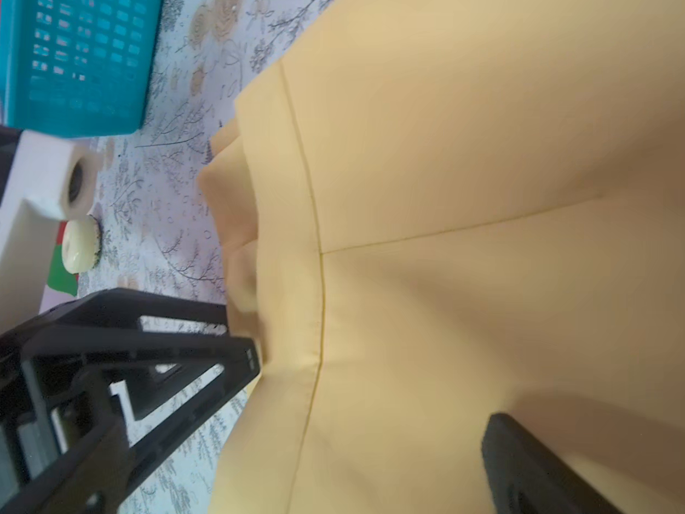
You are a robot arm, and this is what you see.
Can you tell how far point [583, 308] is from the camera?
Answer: 3.6 in
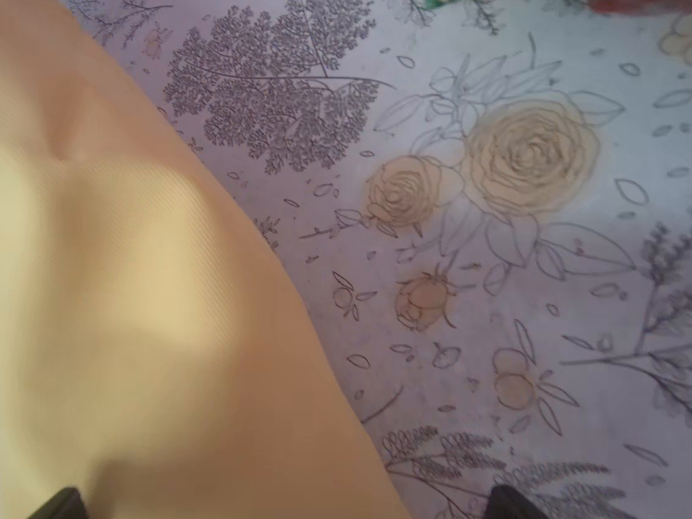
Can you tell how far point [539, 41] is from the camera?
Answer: 6.2 in
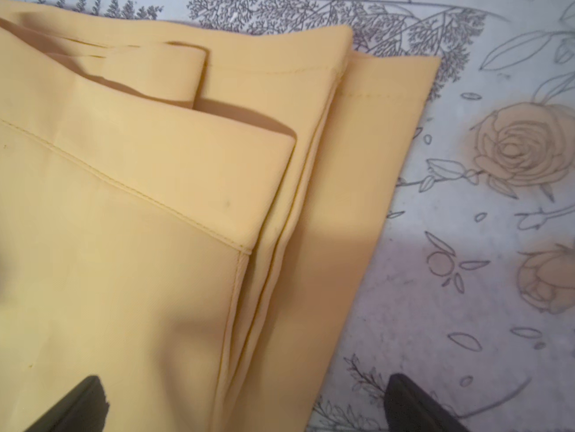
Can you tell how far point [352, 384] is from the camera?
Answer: 4.2 in
